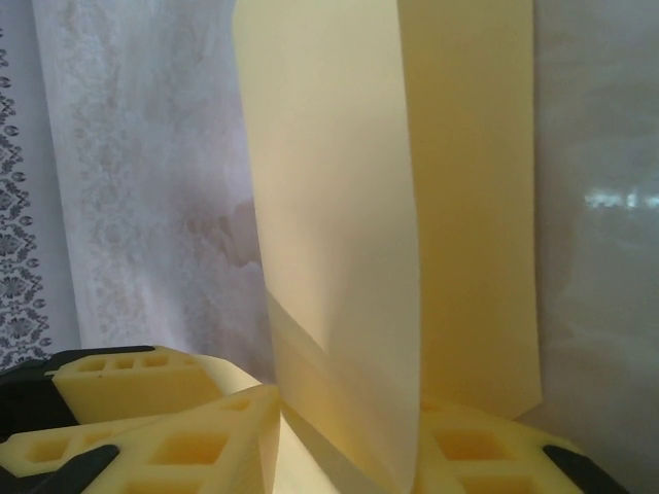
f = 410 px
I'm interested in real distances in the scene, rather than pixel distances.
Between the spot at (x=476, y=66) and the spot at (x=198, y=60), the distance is 5.1 inches.
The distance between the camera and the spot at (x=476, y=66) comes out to 2.9 inches.
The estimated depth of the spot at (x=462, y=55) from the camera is 2.9 inches.
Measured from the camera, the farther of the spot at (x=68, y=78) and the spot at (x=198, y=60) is the spot at (x=68, y=78).
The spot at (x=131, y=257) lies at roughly 11.5 inches from the camera.
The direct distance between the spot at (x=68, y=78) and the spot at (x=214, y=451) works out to 16.9 inches.
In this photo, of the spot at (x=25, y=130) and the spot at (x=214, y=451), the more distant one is the spot at (x=25, y=130).
